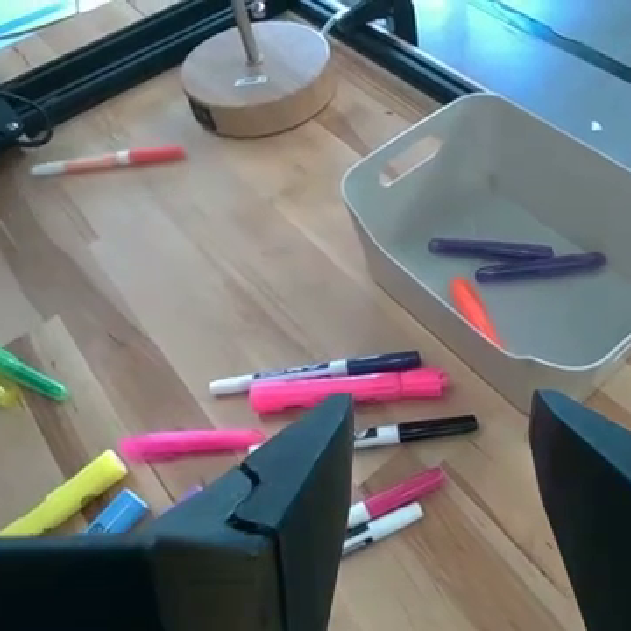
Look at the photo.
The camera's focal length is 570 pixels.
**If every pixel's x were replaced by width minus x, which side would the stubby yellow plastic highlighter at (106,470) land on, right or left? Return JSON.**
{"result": "right"}

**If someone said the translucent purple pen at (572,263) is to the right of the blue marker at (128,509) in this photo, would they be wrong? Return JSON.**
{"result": "no"}

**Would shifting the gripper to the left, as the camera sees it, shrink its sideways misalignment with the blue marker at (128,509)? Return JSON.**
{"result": "yes"}

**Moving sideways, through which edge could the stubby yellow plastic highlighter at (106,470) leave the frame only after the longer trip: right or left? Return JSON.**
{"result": "right"}

